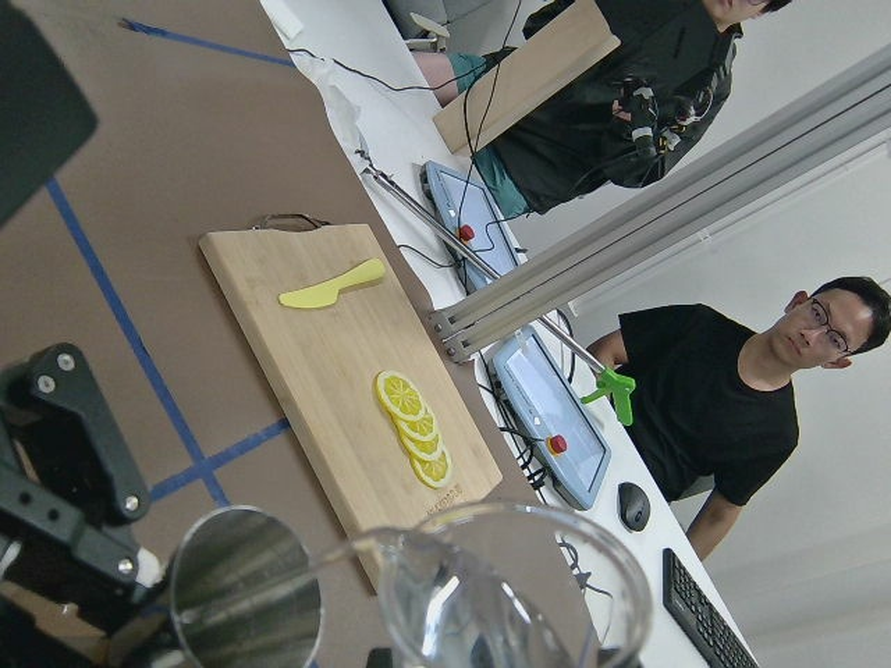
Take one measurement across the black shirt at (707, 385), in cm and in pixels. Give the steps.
Actual size: about 49.4 cm
Edge pixels: (698, 305), (720, 492)
Size in pixels = sqrt((720 - 698)^2 + (492 - 305)^2) = 188 px
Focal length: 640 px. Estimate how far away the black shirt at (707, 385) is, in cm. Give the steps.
Distance = focal length * actual size / size in pixels = 640 * 49.4 / 188 = 168.2 cm
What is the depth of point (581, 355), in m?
1.22
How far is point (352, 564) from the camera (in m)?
0.52
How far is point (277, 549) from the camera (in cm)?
21.4
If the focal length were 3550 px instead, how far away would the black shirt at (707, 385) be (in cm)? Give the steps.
Distance = focal length * actual size / size in pixels = 3550 * 49.4 / 188 = 932.8 cm
